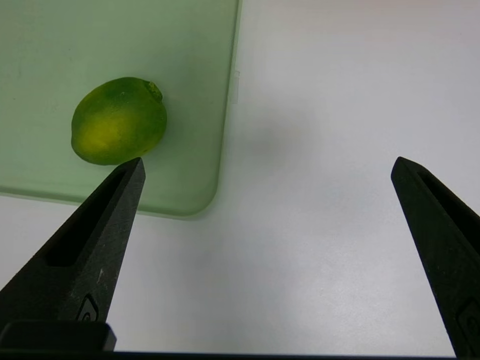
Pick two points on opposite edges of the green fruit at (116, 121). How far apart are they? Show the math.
Actual span ≈ 8.0 cm
Endpoints: (71, 137), (164, 105)
Span in the image = √((164 − 71)² + (137 − 105)²) = 98 px
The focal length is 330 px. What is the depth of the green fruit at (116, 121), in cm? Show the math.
Distance = focal length × actual span / span in the image = 330 × 8.0 / 98 = 26.9 cm
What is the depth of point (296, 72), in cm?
29.7
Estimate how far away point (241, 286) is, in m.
0.297
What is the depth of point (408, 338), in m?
0.278
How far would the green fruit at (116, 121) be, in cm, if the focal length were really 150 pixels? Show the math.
Distance = focal length × actual span / span in the image = 150 × 8.0 / 98 = 12.2 cm
